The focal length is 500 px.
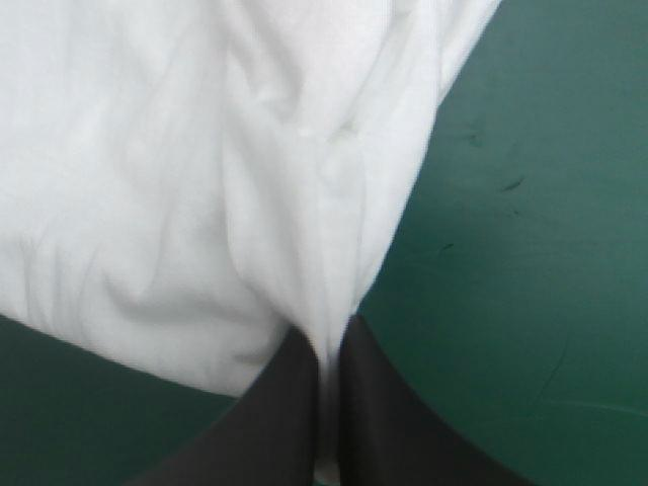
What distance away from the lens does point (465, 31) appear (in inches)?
6.24

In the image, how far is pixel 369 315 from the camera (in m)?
0.196

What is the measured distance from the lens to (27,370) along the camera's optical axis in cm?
21.8

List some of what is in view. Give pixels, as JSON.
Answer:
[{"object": "T-shirt", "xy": [153, 193]}]

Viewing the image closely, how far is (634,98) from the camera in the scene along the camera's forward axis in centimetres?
16.9

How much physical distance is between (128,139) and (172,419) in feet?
0.389

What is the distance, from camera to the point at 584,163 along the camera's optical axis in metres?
0.175

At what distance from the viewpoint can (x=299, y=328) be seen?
0.361 feet

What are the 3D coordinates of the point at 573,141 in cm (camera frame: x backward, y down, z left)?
(-17.4, -2.7, -8.7)

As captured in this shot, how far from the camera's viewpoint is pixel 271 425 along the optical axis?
0.074 meters

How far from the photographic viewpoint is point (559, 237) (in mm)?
181

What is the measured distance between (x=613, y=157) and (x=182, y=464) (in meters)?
0.170

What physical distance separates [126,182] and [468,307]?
135mm

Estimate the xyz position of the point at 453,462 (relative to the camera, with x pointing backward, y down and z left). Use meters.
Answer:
(-0.065, 0.031, -0.017)

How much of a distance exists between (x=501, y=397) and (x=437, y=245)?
65 millimetres
